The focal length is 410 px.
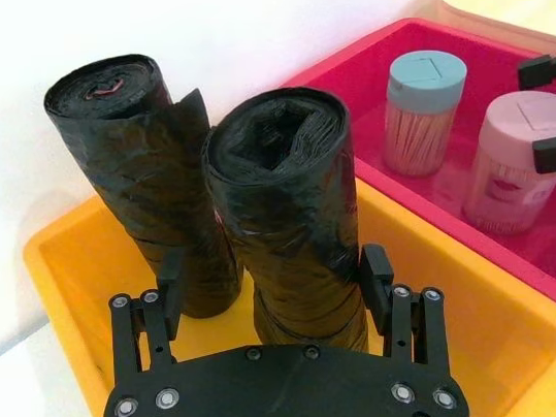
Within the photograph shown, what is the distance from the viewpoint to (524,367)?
0.187m

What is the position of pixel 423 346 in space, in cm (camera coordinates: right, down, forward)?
(4.7, 4.5, 13.3)

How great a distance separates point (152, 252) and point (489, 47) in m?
0.288

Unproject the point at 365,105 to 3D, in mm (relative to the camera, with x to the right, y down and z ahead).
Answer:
(80, -94, 375)

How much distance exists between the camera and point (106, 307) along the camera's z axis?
0.848 ft

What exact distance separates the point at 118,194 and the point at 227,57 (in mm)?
148

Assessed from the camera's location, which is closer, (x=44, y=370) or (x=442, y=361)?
(x=442, y=361)

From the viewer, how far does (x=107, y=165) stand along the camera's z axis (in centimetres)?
15.5

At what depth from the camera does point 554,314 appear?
0.171 m

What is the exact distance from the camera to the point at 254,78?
0.301 m

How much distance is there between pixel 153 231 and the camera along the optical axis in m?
0.188

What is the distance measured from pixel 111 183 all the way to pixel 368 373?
0.392 feet

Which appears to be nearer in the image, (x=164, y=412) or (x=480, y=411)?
(x=164, y=412)

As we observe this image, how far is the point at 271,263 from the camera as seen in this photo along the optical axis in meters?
0.121

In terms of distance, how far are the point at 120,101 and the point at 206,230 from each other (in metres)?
0.079

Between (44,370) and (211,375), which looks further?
(44,370)

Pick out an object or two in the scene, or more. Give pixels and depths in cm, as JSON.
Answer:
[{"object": "garbage bag", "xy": [283, 206], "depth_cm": 11.8}]

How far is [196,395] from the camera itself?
101mm
